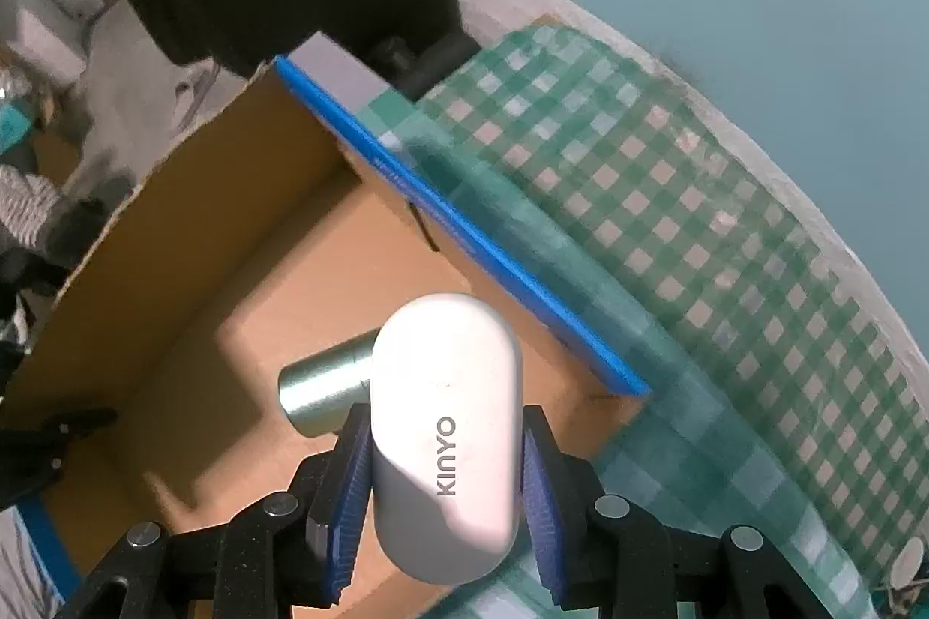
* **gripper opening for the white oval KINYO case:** 33 mm
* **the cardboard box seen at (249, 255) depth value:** 292 mm
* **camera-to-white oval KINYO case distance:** 100 mm
